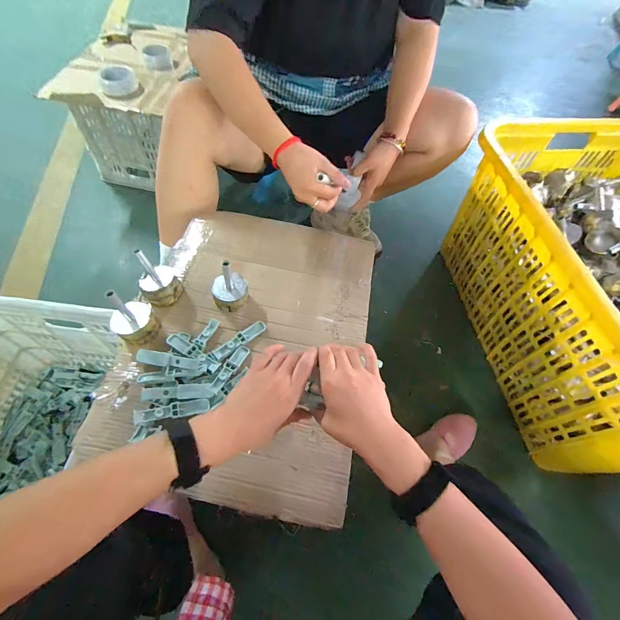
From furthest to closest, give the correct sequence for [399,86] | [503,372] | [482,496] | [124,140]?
[124,140] → [503,372] → [399,86] → [482,496]

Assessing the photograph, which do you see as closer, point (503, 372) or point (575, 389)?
point (575, 389)

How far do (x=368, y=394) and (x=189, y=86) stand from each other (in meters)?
0.620

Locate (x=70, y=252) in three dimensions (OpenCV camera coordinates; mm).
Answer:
(-709, -171, 969)

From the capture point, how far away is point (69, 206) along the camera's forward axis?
113.3 centimetres

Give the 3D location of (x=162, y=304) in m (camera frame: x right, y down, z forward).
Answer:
(-0.262, -0.009, 0.579)

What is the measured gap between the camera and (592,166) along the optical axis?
0.988 meters

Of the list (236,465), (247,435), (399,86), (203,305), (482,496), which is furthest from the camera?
(399,86)

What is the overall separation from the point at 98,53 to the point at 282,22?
2.463 ft

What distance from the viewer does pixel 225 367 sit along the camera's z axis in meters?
0.521

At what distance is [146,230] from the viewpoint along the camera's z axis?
108.5cm

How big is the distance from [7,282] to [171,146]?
31.67 inches

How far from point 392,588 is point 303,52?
44.31 inches

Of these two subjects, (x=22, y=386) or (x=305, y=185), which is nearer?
(x=305, y=185)

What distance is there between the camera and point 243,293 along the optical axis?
1.910 ft

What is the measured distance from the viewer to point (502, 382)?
87.5cm

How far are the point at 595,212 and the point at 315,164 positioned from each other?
658 millimetres

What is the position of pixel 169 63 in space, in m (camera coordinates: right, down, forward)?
(-0.452, -0.790, 1.052)

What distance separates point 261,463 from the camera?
460 mm

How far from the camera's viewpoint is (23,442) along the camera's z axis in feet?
2.268

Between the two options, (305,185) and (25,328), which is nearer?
(305,185)

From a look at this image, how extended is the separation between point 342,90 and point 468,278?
24.13 inches

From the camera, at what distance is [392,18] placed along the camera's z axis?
69.7 centimetres
